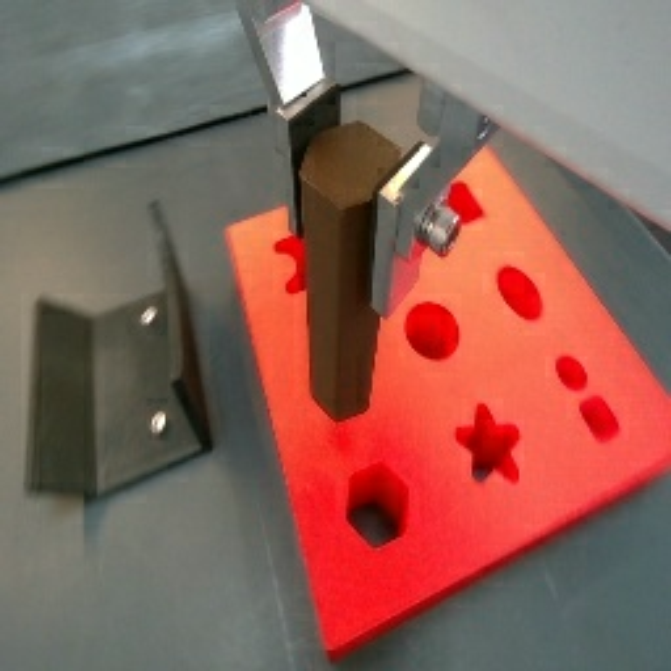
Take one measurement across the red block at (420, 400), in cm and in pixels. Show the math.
Actual size: about 22.7 cm
Edge pixels: (280, 441), (627, 341)
Size in pixels = sqrt((627 - 280)^2 + (441 - 341)^2) = 361 px
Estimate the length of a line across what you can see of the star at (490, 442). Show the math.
Actual size: about 3.3 cm
Edge pixels: (460, 442), (517, 442)
Size in pixels = 517 - 460 = 57 px
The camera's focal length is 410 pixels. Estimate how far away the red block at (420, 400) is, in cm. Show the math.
Distance = focal length * actual size / size in pixels = 410 * 22.7 / 361 = 25.8 cm
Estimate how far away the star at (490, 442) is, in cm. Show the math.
Distance = focal length * actual size / size in pixels = 410 * 3.3 / 57 = 23.7 cm
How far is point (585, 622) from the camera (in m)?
0.24
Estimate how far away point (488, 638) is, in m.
0.23
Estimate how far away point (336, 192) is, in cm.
11.9
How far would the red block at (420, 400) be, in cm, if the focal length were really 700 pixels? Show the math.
Distance = focal length * actual size / size in pixels = 700 * 22.7 / 361 = 44.0 cm
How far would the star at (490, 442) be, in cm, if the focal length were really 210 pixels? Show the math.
Distance = focal length * actual size / size in pixels = 210 * 3.3 / 57 = 12.2 cm
